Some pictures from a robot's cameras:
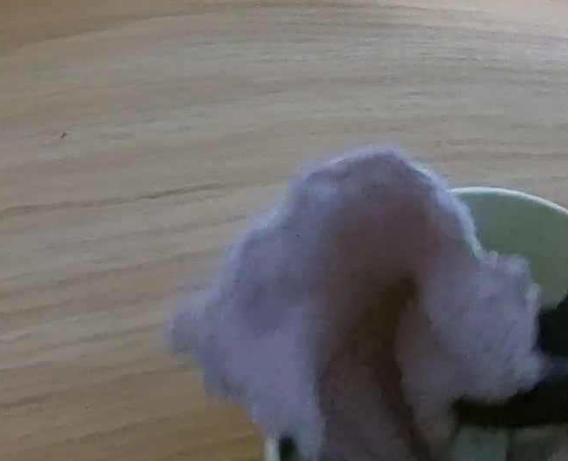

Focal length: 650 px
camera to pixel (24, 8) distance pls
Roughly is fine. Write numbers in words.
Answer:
twenty-two centimetres
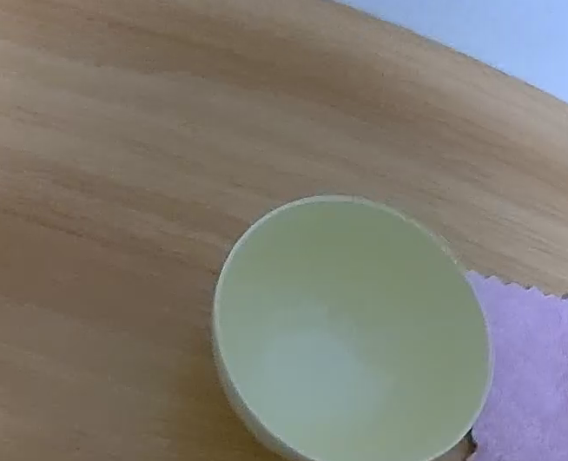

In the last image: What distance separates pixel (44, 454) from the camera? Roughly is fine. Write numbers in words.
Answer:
twenty-four centimetres
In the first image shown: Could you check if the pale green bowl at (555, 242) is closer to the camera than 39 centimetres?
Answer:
yep
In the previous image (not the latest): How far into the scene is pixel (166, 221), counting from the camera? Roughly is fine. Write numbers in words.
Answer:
twenty centimetres
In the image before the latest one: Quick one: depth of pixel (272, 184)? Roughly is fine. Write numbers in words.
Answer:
twenty-one centimetres
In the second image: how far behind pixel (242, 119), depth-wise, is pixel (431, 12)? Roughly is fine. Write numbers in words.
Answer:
seven centimetres
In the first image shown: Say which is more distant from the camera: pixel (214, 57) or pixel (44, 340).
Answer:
pixel (214, 57)
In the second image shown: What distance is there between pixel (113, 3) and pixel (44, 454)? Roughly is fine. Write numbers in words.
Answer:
twenty-seven centimetres
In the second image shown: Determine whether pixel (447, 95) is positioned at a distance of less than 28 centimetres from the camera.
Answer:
nope
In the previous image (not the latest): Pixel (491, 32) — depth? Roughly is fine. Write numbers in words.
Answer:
twenty-six centimetres
